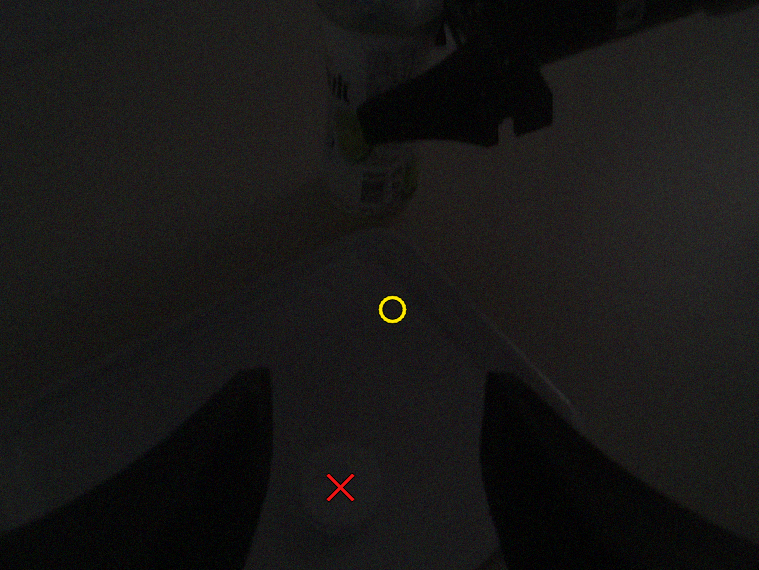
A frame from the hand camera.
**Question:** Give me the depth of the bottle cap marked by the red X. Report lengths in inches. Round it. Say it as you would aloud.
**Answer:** eleven inches

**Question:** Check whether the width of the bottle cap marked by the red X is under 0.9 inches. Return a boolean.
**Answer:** false

